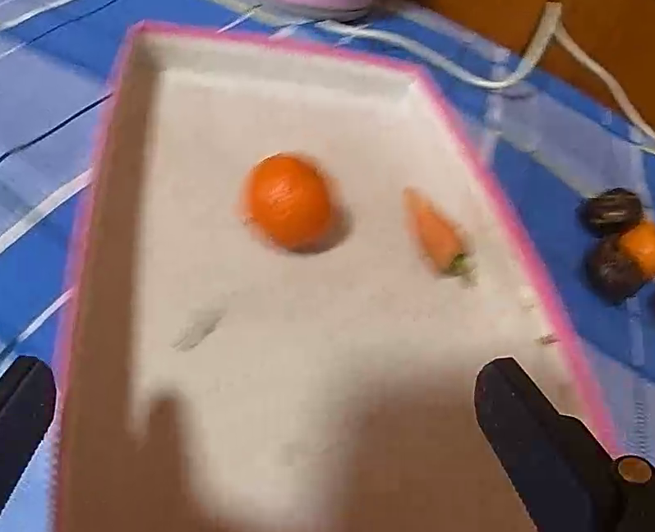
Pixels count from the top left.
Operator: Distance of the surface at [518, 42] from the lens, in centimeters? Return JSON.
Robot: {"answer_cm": 51.1}
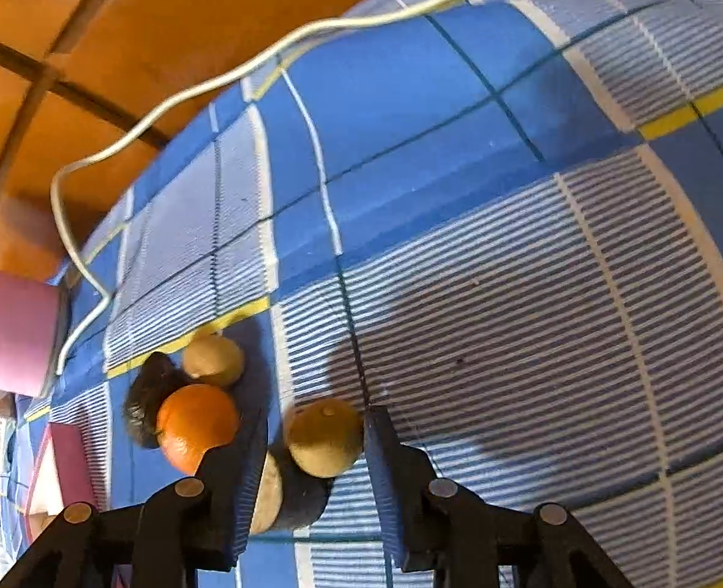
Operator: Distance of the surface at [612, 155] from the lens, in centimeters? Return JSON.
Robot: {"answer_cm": 11.0}
